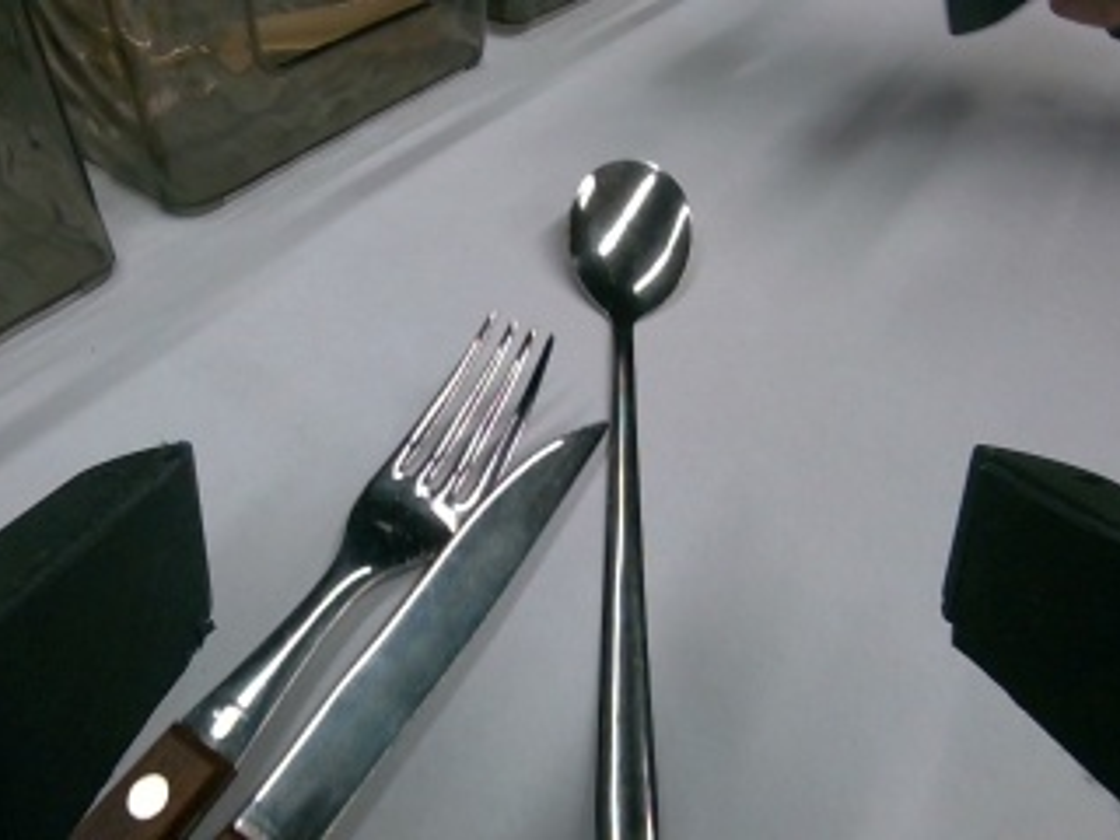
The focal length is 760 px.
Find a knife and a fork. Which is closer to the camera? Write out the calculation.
Knife: pixel (376, 698), depth ≈ 13.3 cm
Fork: pixel (439, 477), depth ≈ 16.8 cm
Compare the depths: 13.3 < 16.8
Closer to the camera: knife
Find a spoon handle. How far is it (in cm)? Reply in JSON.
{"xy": [628, 768], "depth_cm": 13.1}
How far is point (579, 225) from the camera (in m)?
0.21
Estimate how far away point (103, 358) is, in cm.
18.2
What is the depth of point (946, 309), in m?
0.23
